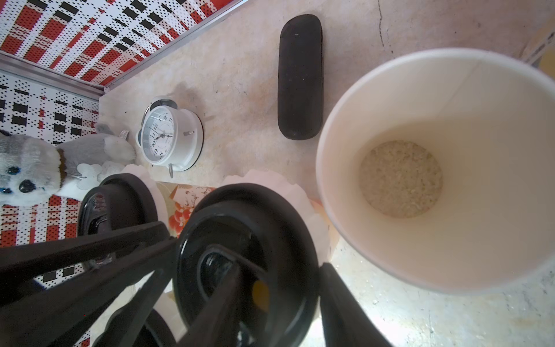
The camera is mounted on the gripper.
Q: Judging by the image, how wide do you think the white alarm clock is? Roughly is fine.
A: 0.13 m
Q: i need the depth for the white alarm clock
Roughly is fine.
A: 0.35 m
Q: Camera distance of the paper fringe? Roughly is fine.
A: 0.18 m
